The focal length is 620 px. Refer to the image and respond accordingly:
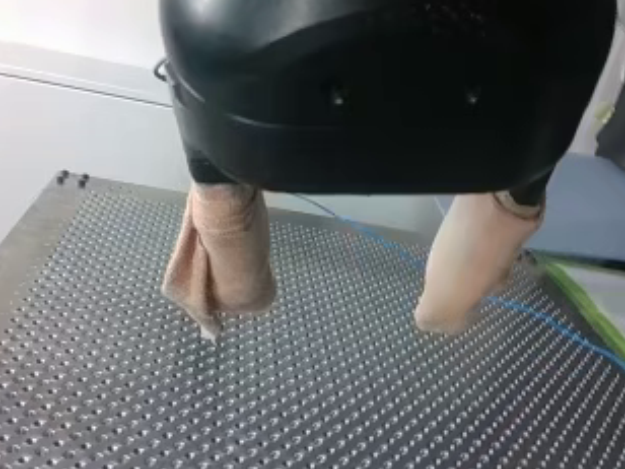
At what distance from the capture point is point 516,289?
95.3 centimetres

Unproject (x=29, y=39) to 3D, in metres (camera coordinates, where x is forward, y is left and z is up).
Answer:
(1.320, 0.596, 0.410)

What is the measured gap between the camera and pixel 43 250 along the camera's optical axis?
0.73 m

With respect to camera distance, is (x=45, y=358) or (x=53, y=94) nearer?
(x=45, y=358)

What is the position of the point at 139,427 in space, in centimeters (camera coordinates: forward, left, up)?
(50.6, 14.3, -15.9)

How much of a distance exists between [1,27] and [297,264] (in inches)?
35.78

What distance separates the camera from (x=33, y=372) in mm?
537

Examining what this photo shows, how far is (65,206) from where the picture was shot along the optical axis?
2.795 feet

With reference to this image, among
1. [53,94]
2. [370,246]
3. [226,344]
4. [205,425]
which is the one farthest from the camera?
[53,94]

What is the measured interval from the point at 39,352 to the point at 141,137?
2.718 feet

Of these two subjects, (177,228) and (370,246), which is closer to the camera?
(177,228)

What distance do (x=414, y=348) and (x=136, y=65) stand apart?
94.8 centimetres

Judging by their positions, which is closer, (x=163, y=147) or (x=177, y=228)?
(x=177, y=228)

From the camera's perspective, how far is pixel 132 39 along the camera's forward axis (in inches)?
52.44

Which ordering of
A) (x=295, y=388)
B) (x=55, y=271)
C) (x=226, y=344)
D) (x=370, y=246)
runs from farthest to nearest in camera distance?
(x=370, y=246) > (x=55, y=271) > (x=226, y=344) > (x=295, y=388)

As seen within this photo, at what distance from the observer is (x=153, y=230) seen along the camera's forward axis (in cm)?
84.6

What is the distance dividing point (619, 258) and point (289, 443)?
88.4cm

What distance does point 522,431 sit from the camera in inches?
24.47

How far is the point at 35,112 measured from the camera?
4.236 feet

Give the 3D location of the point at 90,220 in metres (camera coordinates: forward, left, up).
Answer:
(0.831, 0.298, 0.019)

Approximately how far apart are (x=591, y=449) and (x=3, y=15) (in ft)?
4.35

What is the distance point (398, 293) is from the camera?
0.85 m

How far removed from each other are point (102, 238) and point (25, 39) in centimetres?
75.1
